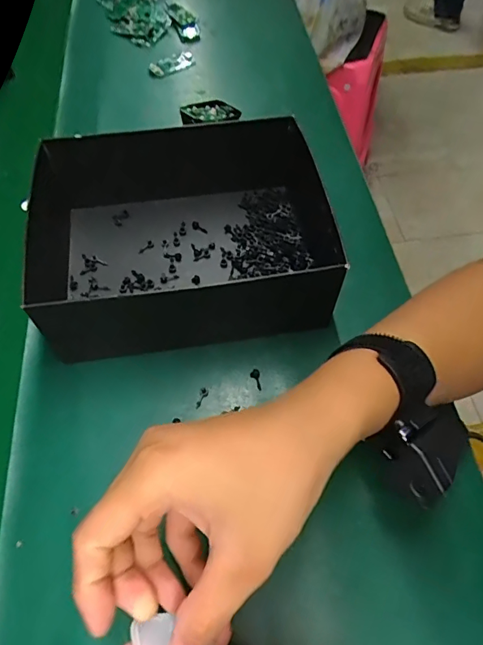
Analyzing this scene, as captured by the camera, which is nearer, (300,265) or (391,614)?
(391,614)

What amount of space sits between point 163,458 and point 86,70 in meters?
0.59

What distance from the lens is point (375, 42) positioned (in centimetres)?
133.9

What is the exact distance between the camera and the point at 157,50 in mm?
647

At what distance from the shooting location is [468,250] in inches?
61.21

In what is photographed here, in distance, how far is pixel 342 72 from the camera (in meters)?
1.26

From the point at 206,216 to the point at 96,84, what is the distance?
290mm

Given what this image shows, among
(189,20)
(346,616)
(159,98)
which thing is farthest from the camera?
(189,20)

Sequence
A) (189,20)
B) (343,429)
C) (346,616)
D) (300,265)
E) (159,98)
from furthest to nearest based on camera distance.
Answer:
(189,20) > (159,98) > (300,265) > (346,616) > (343,429)

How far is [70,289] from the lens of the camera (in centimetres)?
41.6

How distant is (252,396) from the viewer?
365 millimetres

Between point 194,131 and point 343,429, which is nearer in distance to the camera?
point 343,429

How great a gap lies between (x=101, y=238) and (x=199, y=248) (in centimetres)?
9.8

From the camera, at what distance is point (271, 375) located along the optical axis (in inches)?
14.73

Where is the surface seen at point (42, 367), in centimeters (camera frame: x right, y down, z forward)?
(-16.3, 3.6, 37.1)

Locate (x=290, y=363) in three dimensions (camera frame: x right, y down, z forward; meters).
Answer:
(0.041, 0.035, 0.382)

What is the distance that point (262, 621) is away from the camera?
0.930 feet

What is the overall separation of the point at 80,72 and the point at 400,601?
0.68 meters

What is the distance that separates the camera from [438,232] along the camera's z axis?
1543 millimetres

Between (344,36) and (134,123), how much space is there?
3.128 ft

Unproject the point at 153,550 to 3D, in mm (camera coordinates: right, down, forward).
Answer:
(-48, 124, 247)

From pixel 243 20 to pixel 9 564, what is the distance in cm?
79.0

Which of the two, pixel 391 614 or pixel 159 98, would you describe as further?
pixel 159 98
